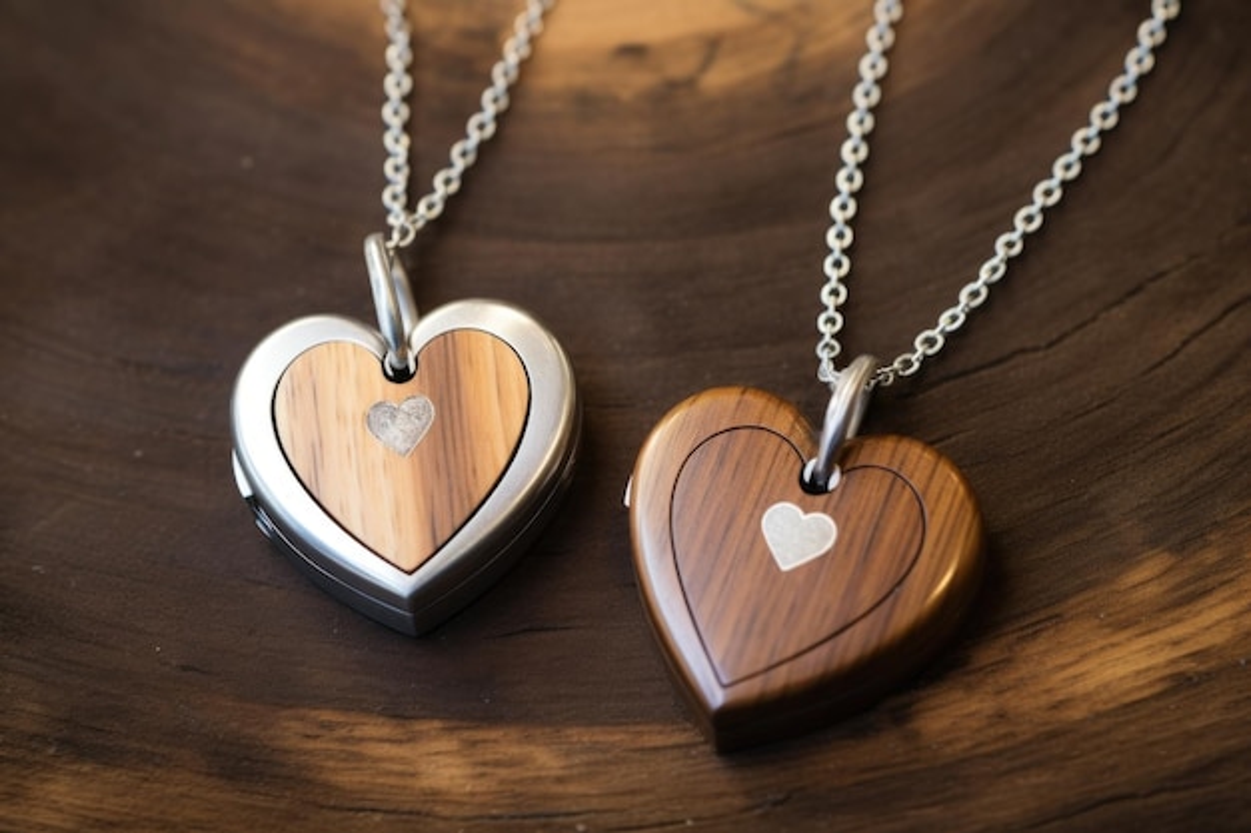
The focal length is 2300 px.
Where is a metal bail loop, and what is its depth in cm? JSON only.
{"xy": [392, 304], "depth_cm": 19.2}
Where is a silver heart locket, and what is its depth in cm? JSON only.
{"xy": [406, 448], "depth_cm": 18.6}
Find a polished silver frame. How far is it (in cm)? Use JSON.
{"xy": [474, 536], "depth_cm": 18.2}
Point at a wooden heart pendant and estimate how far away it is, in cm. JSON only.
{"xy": [794, 564], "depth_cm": 17.7}
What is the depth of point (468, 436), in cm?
18.6
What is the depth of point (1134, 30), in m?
0.209
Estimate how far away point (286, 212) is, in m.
0.206
